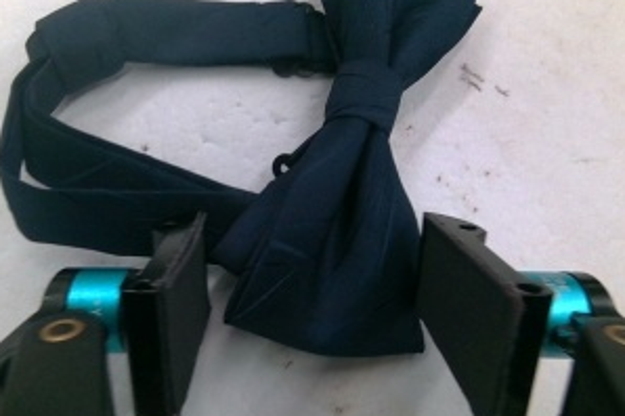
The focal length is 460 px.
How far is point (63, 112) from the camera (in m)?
0.12
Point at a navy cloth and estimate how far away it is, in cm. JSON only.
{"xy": [315, 240], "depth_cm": 8.8}
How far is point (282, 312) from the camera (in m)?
0.09
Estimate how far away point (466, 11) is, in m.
0.11
